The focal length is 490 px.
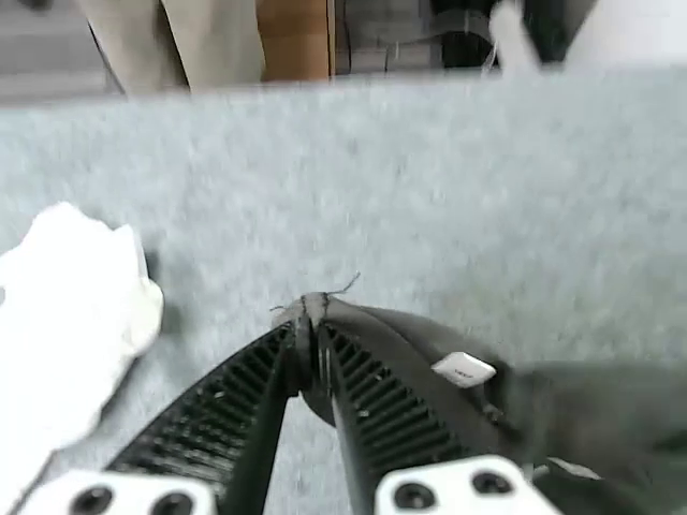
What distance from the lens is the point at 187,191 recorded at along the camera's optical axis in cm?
45.6

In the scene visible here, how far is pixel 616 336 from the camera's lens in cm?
37.1

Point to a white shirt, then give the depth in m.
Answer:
(64, 321), 0.403 m

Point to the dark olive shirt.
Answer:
(429,364)

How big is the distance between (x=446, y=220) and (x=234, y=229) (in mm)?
186

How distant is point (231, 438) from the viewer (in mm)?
88

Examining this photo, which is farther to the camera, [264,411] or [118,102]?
[118,102]

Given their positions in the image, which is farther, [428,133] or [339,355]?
[428,133]

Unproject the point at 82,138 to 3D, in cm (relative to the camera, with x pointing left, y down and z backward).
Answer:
(24.9, -11.3, -49.3)

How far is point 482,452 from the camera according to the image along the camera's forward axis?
3.27 inches

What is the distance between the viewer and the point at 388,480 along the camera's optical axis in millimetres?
74

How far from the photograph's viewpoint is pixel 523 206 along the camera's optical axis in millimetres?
417

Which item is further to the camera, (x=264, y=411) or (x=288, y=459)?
(x=288, y=459)

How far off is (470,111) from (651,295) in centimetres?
22.0

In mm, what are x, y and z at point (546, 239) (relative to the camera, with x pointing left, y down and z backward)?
(-178, -10, -403)

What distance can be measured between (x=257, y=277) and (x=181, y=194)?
0.114 m

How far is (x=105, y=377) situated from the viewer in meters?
0.379

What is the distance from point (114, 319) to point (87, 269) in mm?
55

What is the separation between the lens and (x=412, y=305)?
39.3cm
